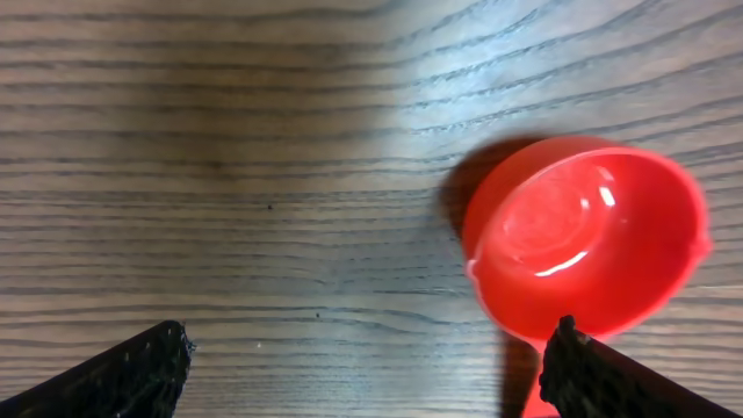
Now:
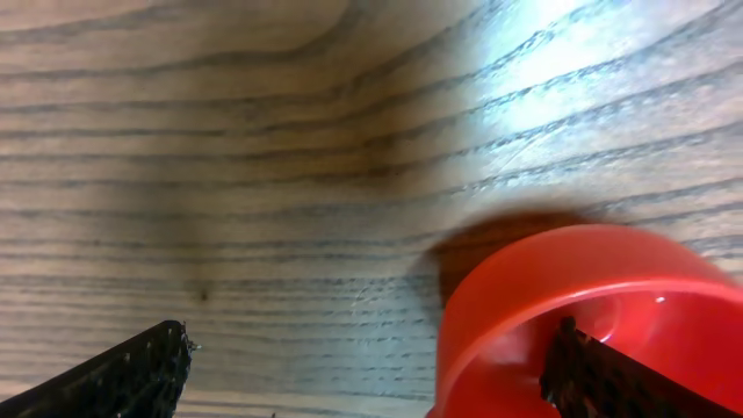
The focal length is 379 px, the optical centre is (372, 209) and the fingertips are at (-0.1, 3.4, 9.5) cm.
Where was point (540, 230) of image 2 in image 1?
[535, 142]
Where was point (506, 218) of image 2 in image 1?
[510, 142]
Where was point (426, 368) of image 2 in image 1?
[446, 266]
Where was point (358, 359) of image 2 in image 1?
[392, 260]
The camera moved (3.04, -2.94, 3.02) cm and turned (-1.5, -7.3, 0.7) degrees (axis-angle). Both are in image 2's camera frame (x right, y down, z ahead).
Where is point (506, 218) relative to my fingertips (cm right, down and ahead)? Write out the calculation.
Same point in image 1: (510, 142)
Lens distortion: small
With the camera's turn undone = (510, 142) rotated by (1.5, 7.3, -0.7) degrees = (568, 125)
Shift in y = 125 - 218 = -93 px
Pixels from centre = 125 - 209 = -84 px
Depth = (focal length · move down - pixels from centre · move ahead) / shift = (379 · (-2.94) - (-84) · 3.02) / (-93) = (-1114.26 - (-253.68)) / (-93) = -860.58 / (-93) = 9.3 cm
Right of the camera = (x - centre x) · depth / focal length = (506 - 372) · 9.3 / 379 = 3.3 cm
Down from the camera = (y - centre y) · depth / focal length = (218 - 209) · 9.3 / 379 = 0.2 cm
From the fingertips = (right, down, depth) - fingertips = (3.3, 0.2, 9.3) - (-0.1, 3.4, 9.5) = (3.4, -3.2, -0.2) cm
Is that point where the fingertips would close? no
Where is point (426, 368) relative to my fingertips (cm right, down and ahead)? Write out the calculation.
Same point in image 1: (446, 266)
Lens distortion: small
With the camera's turn undone = (446, 266) rotated by (1.5, 7.3, -0.7) degrees = (498, 256)
Shift in y = 256 - 368 = -112 px
Pixels from centre = 256 - 209 = 47 px
Depth = (focal length · move down - pixels from centre · move ahead) / shift = (379 · (-2.94) - 47 · 3.02) / (-112) = (-1114.26 - 141.94) / (-112) = -1256.2 / (-112) = 11.2 cm
Right of the camera = (x - centre x) · depth / focal length = (426 - 372) · 11.2 / 379 = 1.6 cm
Down from the camera = (y - centre y) · depth / focal length = (368 - 209) · 11.2 / 379 = 4.7 cm
From the fingertips = (right, down, depth) - fingertips = (1.6, 4.7, 11.2) - (-0.1, 3.4, 9.5) = (1.7, 1.3, 1.7) cm
Is that point where the fingertips would close? no
